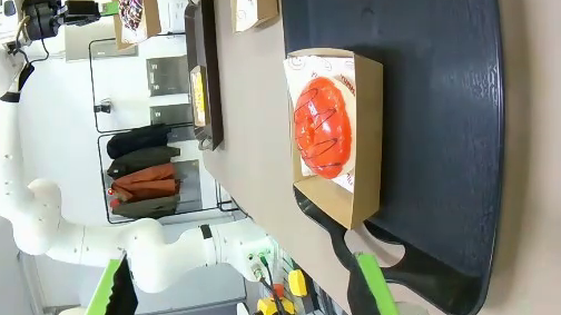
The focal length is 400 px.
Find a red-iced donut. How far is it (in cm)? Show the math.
Pixel: (323, 126)
Endpoints: (323, 77), (323, 176)
Size in the image = 176 - 77 = 99 px
Physical size ~ 9.0 cm
Depth = focal length * physical size / size in the image = 400 * 9.0 / 99 = 36.4 cm
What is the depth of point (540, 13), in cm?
15.8
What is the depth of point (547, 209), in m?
0.17
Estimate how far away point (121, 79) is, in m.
4.27
